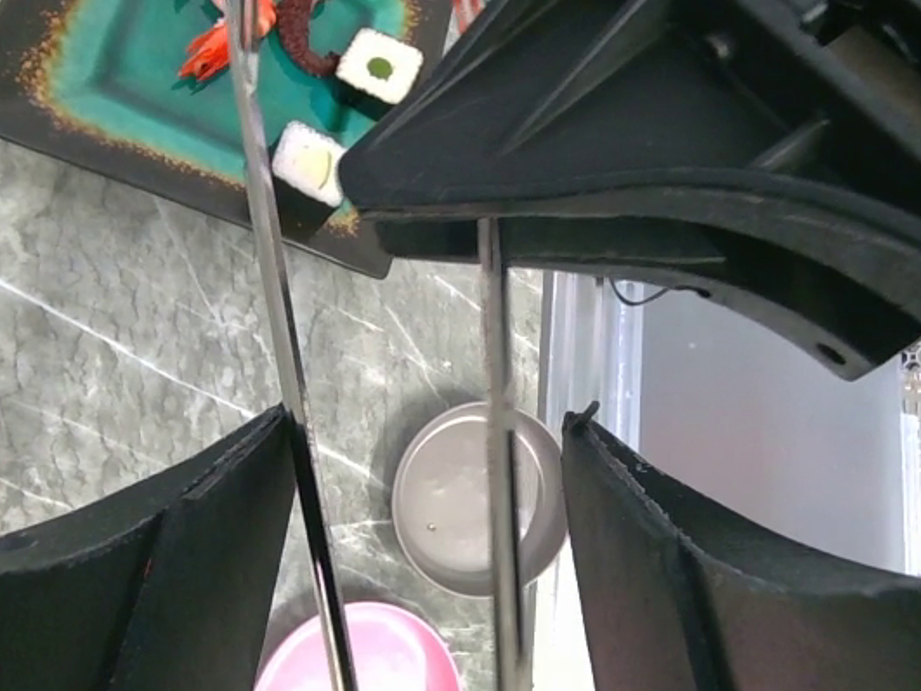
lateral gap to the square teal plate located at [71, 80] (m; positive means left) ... +0.17
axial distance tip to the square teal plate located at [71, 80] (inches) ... 8
